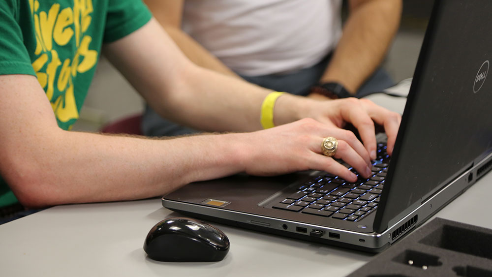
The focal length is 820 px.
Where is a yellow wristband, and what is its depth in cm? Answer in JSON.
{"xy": [268, 109], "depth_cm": 127.8}
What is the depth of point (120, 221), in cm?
97.9
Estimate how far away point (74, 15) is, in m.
1.197
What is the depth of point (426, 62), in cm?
78.7
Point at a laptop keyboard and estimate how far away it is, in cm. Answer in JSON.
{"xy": [340, 193], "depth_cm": 97.2}
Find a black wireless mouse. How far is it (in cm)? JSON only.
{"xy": [186, 241], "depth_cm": 87.4}
